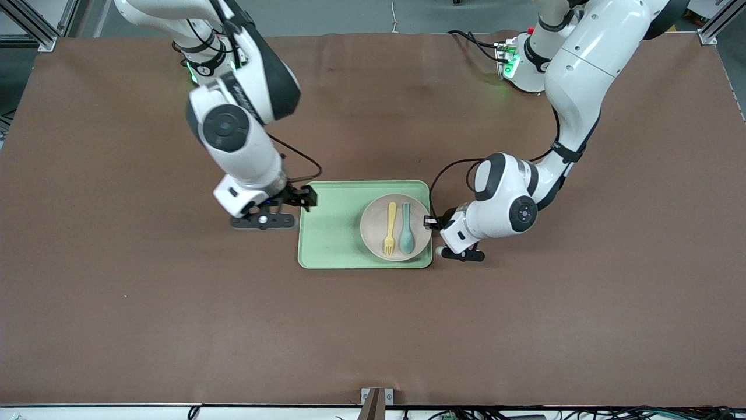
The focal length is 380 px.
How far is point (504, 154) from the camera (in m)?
0.786
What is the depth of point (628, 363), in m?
0.983
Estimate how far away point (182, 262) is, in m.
1.106
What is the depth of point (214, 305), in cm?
105.9
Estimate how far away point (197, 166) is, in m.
1.215
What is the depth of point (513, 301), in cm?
104.7
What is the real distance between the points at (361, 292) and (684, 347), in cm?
84.7
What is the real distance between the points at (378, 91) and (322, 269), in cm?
62.4
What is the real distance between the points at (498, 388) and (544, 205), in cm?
48.4
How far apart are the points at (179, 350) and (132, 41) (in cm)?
110.6
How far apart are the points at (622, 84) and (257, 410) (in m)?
1.501
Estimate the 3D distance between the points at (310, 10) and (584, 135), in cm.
232.5
